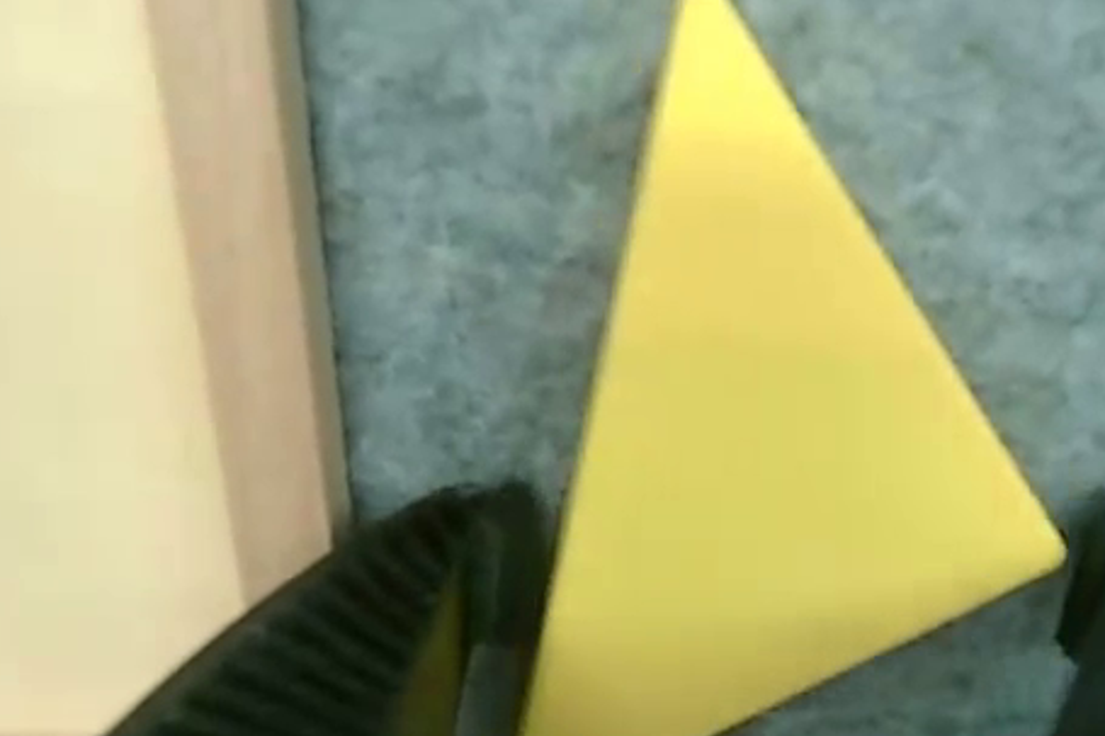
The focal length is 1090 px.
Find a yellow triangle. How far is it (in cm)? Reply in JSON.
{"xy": [797, 496], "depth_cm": 10.3}
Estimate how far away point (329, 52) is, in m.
0.098
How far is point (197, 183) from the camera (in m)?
0.094
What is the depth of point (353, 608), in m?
0.094
